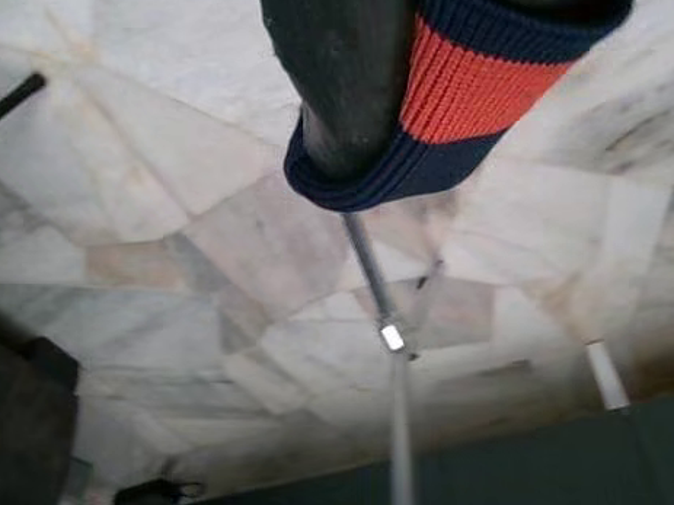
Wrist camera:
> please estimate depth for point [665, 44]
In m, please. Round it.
0.78 meters
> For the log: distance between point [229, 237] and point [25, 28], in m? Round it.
0.45 meters
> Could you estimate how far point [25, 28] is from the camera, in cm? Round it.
81 centimeters
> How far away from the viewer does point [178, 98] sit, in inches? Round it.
34 inches
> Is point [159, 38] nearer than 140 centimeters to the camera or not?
yes
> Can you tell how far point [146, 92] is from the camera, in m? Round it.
0.87 meters
